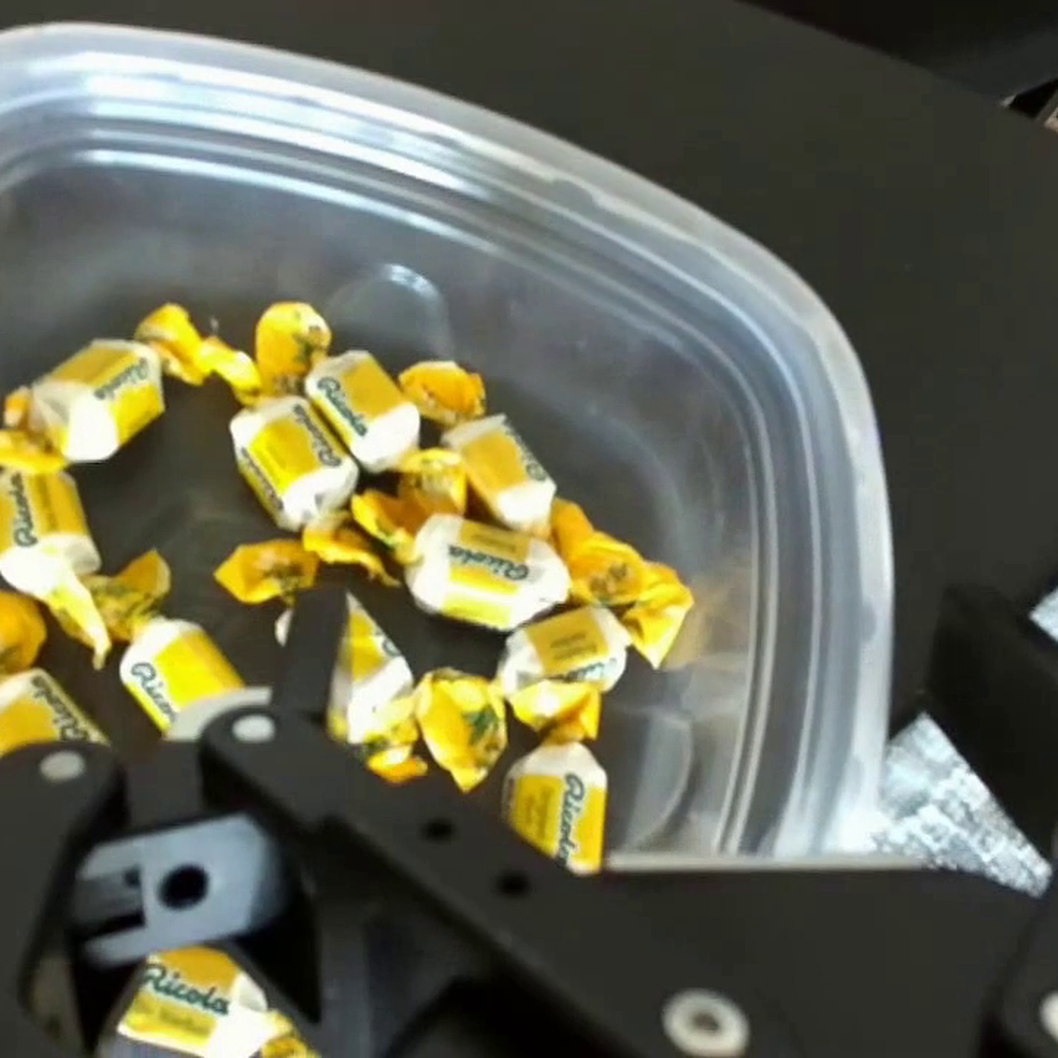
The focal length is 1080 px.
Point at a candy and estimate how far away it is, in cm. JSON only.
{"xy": [488, 578], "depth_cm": 18.9}
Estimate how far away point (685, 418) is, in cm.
20.4
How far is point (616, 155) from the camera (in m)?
0.246
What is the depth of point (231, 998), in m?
0.163
